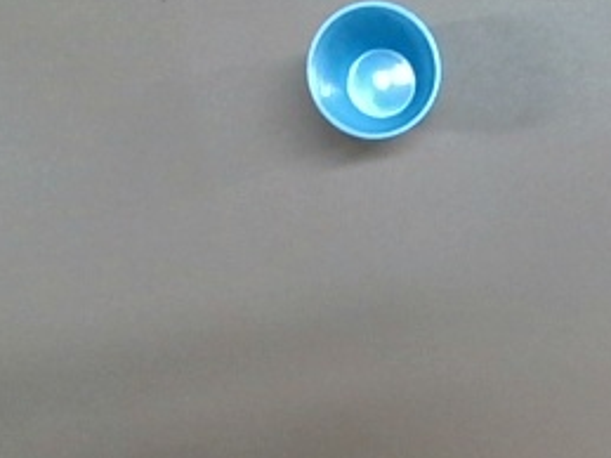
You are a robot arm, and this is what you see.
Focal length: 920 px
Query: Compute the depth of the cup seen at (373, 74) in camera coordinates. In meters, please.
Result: 0.623 metres
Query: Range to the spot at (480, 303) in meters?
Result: 0.651 metres
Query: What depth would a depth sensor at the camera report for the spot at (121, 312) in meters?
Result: 0.690 metres
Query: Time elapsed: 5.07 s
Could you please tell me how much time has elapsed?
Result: 5.07 s
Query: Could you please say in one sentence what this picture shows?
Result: The picture shows a blue cup on a plain greyish surface, seen from above.
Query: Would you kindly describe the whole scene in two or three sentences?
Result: A round, shiny blue cup sits near the top of the view, with its open end facing the camera. The rest of the picture is a plain, greyish-brown surface with some soft shadows.
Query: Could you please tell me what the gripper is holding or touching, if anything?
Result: No gripper is visible in the photo, and nothing appears to be held or touched.
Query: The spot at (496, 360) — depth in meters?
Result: 0.652 metres
